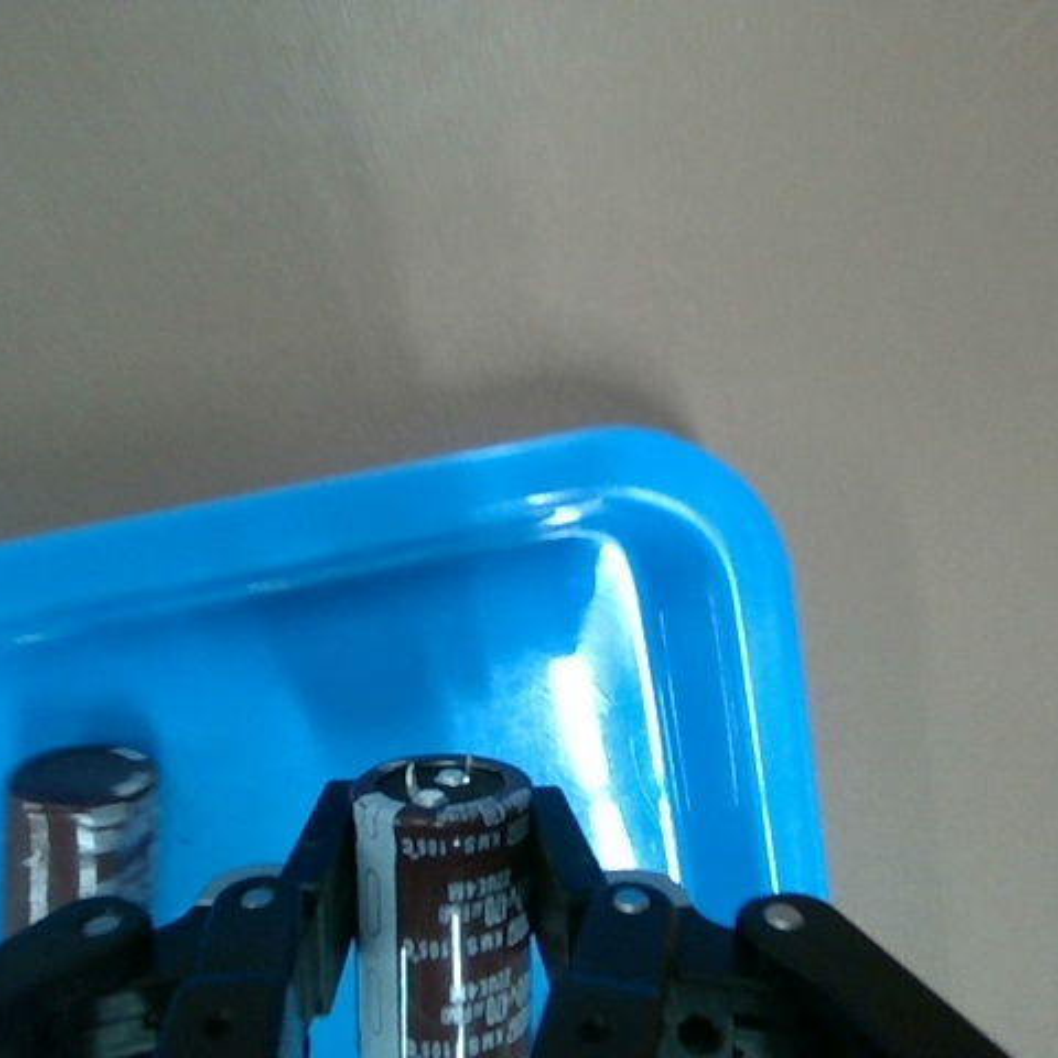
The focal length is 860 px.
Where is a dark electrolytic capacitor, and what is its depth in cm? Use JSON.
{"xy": [441, 821], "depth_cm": 13.1}
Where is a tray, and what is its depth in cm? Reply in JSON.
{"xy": [565, 607], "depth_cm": 19.3}
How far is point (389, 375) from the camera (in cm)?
18.3
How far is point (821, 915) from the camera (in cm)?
11.3
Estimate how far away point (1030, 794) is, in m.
0.21
